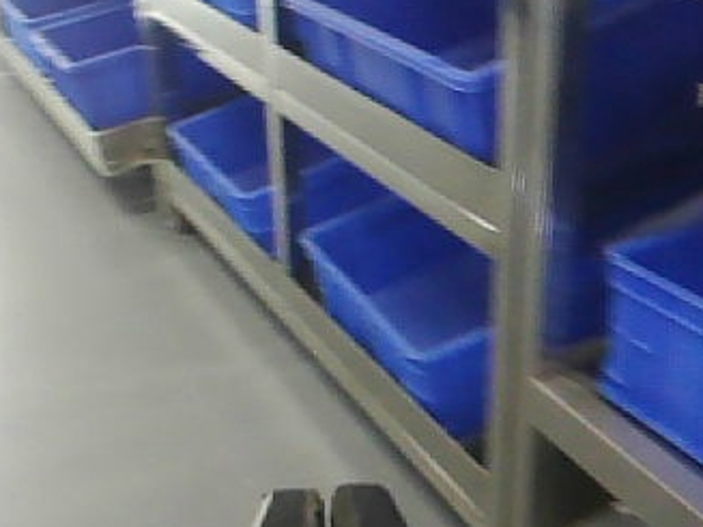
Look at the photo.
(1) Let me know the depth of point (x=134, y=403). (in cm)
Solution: 180.4cm, roughly.
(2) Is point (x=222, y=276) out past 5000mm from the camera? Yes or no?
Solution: no
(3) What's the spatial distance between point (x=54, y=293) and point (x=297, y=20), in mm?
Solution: About 917mm.
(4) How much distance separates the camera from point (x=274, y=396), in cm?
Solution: 181.5cm, roughly.
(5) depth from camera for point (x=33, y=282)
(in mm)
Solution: The depth is 2205mm.
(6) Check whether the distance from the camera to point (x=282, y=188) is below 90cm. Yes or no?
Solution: no
